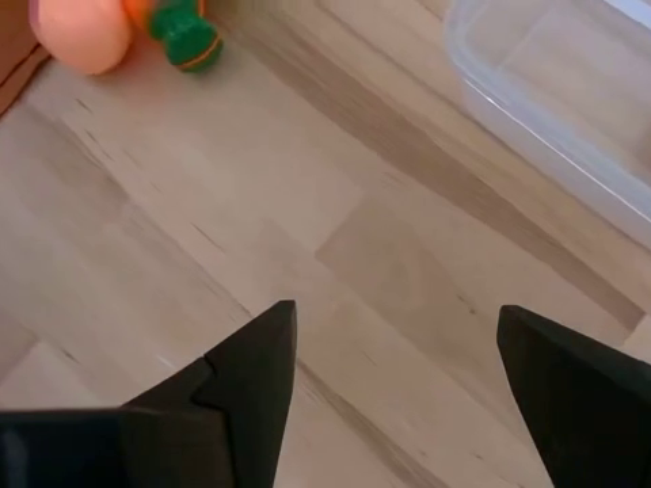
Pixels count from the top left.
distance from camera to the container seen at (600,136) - 23.3 centimeters
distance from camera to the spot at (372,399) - 22.8 centimeters
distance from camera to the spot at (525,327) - 9.1 centimeters
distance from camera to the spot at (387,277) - 23.7 centimeters
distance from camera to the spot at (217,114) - 26.5 centimeters
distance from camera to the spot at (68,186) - 27.1 centimeters
